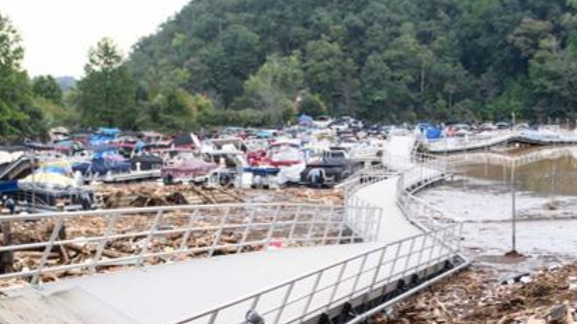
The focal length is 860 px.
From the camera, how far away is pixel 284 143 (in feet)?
210

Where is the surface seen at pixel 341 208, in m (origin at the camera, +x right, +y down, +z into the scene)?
(1.50, 1.29, 23.75)

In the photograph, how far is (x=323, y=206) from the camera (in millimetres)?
21473

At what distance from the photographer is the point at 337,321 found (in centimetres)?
1490

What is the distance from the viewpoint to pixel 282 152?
58.2 m

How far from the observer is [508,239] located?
103 feet

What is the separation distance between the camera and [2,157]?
42.2 meters

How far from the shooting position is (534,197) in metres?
48.7

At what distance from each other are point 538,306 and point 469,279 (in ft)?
18.7

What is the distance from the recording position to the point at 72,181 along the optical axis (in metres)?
36.6

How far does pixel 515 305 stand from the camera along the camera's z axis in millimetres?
17124

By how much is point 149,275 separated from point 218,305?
4.23 ft

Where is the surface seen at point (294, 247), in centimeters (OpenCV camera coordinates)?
(15, 197, 1968)

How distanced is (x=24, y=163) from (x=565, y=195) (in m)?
29.7

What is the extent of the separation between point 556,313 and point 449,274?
22.4 feet

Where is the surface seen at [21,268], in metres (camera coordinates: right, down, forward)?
(-5.97, 2.44, 20.01)

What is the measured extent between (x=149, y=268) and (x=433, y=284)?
875cm
